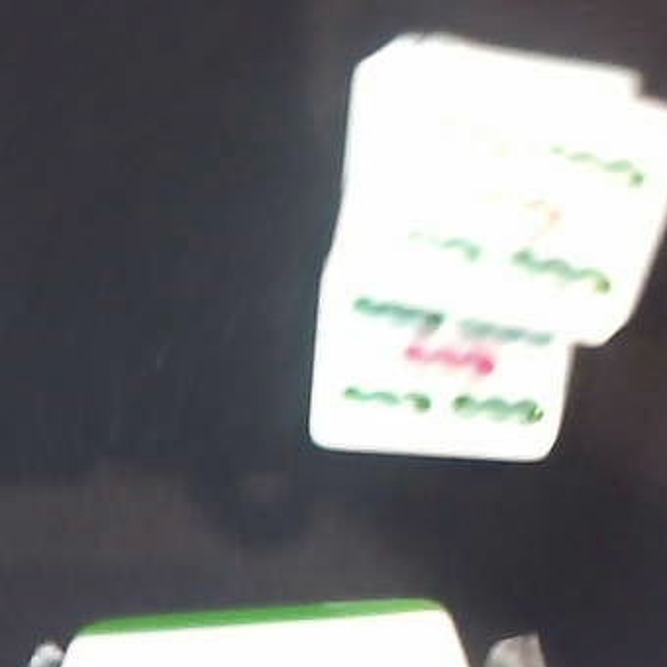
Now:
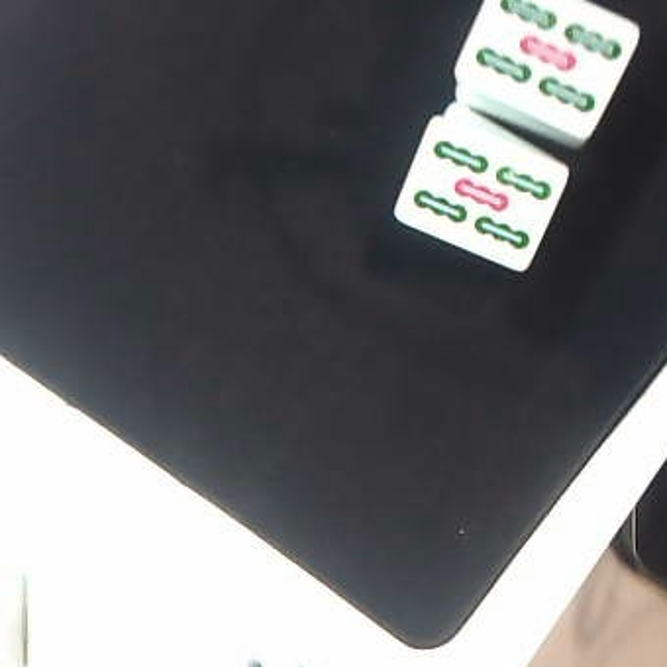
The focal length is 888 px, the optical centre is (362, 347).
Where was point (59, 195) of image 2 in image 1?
out of view
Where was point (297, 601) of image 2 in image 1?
out of view
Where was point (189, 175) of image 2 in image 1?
out of view
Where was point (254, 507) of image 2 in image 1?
out of view
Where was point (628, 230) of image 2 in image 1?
out of view
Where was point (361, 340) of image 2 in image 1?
hidden
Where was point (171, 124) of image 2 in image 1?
out of view
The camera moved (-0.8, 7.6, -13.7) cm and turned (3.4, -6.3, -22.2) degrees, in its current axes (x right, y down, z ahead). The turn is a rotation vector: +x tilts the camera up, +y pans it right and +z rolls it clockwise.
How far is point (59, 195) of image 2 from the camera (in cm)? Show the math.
Same point in image 1: out of view, so can't triangulate
Estimated depth ≈ 34.0 cm
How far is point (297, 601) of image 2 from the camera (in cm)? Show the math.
Same point in image 1: out of view, so can't triangulate
Estimated depth ≈ 35.1 cm
